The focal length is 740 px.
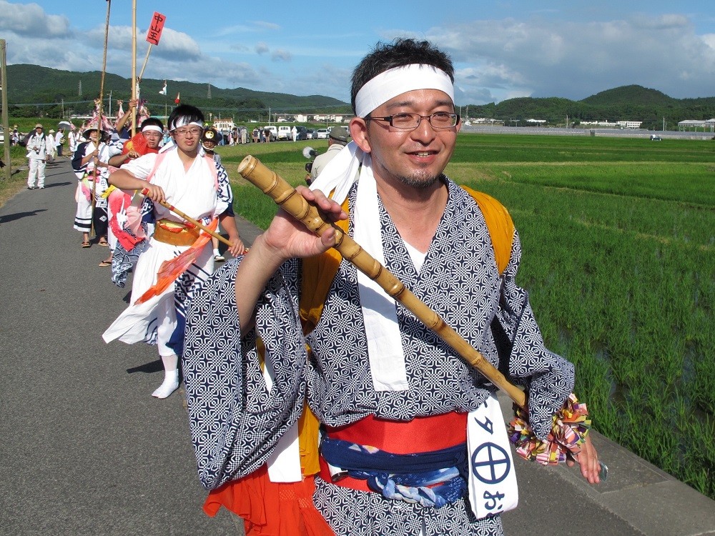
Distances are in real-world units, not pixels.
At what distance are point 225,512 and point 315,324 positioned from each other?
1943 millimetres

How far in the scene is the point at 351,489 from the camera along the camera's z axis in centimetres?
202

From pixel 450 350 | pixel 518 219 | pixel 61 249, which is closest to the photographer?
pixel 450 350

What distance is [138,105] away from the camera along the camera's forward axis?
833 centimetres

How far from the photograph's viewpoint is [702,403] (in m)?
4.73

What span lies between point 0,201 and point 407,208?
60.2 feet

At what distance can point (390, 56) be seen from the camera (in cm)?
204

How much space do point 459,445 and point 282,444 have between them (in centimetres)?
49

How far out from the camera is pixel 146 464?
13.1ft

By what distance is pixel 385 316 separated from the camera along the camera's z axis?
6.19 feet

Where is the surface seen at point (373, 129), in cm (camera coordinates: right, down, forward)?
(4, -38, 202)

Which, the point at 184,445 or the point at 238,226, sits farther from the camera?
the point at 238,226

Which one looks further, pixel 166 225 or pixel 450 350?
pixel 166 225

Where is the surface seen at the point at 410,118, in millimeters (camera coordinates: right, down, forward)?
(141, -401, 1980)

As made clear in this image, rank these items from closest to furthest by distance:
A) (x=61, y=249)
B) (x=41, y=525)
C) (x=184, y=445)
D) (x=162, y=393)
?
(x=41, y=525) < (x=184, y=445) < (x=162, y=393) < (x=61, y=249)

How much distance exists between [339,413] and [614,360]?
403cm

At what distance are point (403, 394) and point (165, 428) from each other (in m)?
2.96

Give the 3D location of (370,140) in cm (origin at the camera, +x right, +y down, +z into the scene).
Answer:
(3, -36, 205)

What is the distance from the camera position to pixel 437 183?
2.11m

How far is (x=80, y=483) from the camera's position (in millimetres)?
3750

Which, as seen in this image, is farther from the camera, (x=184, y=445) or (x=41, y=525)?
(x=184, y=445)

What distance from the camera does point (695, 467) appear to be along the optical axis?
3.79m

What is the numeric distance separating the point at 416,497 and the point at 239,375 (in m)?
0.57
